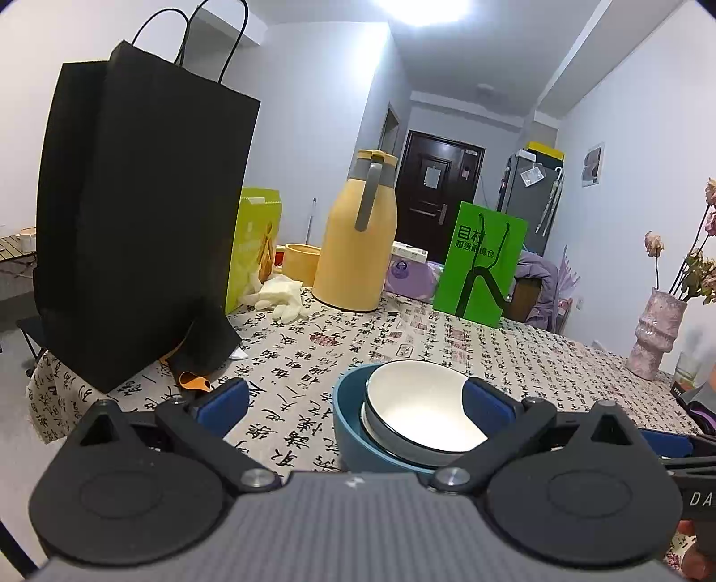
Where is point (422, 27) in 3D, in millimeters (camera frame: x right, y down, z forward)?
(637, -2610, 2392)

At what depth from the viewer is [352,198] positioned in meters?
0.616

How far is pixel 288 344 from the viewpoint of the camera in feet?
1.548

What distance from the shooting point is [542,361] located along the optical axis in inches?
25.07

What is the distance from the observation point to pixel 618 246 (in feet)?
4.990

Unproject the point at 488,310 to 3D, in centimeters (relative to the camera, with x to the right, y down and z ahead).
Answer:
(32.8, 3.0, 78.3)

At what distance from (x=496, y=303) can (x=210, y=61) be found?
13.266 feet

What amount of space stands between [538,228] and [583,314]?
57.49 inches

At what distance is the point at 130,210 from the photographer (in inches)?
9.91

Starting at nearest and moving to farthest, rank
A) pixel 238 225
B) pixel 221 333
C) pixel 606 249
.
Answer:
pixel 221 333, pixel 238 225, pixel 606 249

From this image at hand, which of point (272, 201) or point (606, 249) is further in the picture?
point (606, 249)

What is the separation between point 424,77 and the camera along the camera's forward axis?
3693 mm

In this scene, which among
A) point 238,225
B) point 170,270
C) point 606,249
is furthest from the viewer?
point 606,249

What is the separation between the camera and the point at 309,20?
2.596 m

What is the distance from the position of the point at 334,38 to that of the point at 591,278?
3.136 meters

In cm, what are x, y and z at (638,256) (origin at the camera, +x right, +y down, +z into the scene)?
(149.2, -22.1, 129.0)

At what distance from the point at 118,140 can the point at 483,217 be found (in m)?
0.738

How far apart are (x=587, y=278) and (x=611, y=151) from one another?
3.146ft

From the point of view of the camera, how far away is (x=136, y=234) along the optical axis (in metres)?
0.270

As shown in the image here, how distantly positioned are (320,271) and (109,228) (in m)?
0.465

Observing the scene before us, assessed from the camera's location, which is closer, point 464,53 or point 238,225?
point 238,225

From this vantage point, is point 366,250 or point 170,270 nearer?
point 170,270

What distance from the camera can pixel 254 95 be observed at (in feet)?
9.548
